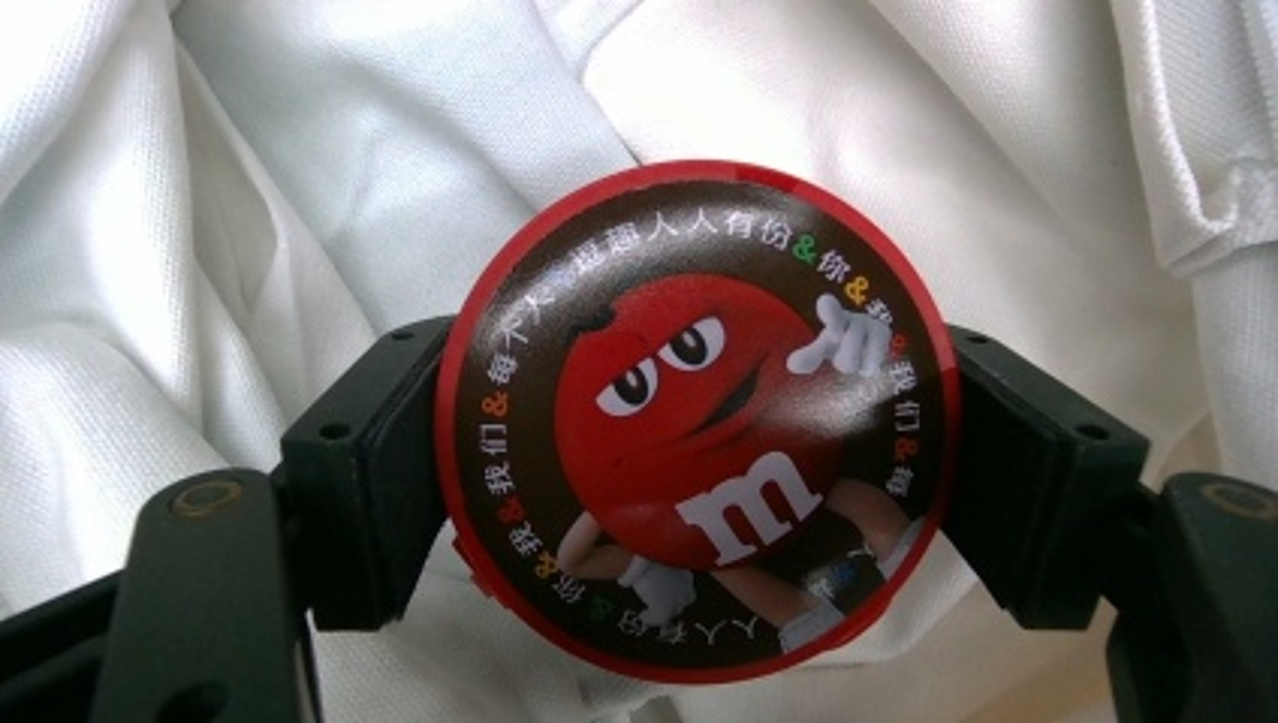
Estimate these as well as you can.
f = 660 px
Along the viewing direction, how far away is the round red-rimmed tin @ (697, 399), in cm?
8
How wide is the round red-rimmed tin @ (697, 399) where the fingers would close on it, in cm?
6
